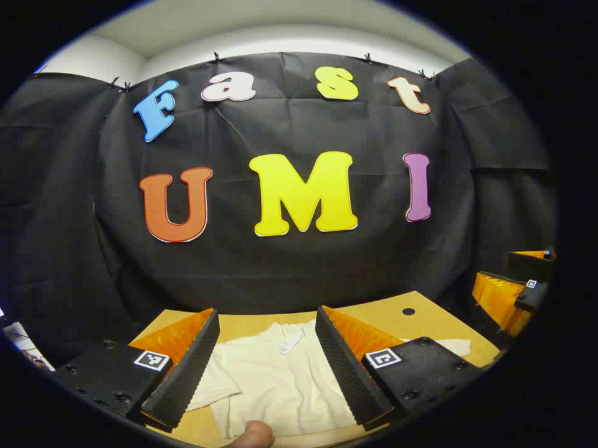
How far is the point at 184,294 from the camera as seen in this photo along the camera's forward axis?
61.0 centimetres

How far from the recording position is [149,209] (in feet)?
1.89

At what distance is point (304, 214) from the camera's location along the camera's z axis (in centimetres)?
62.4

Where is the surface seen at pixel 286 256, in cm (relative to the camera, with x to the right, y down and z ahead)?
(-3.8, 12.1, 64.1)

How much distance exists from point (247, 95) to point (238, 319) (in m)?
0.95

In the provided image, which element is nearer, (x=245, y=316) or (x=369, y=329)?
(x=369, y=329)

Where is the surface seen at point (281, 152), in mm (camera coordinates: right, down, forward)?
(-50, -264, 610)

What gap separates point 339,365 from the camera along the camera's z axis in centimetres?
8.3

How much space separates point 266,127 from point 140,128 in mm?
562

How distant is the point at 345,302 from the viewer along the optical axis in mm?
691

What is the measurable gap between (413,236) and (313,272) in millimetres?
424

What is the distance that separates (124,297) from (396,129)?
1.45 metres

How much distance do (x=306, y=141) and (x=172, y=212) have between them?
541 millimetres

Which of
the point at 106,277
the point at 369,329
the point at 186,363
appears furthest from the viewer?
the point at 106,277

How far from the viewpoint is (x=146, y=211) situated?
1.885ft

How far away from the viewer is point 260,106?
1.974 ft

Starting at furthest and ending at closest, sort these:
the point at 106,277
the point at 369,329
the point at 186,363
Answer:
the point at 106,277 > the point at 369,329 > the point at 186,363

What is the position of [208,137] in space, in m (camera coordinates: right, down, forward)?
(-0.308, -0.356, 0.592)

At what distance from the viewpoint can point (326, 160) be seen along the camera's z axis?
0.63 meters

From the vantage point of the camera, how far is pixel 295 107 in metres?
0.62

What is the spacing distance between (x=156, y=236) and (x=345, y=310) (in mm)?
767

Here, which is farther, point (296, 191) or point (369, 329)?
point (296, 191)

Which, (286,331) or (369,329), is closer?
(369,329)
